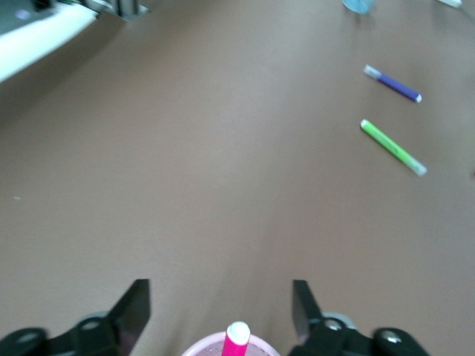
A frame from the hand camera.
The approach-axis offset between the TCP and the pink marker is 1.5 cm.
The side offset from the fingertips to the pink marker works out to 1.0 cm to the right.
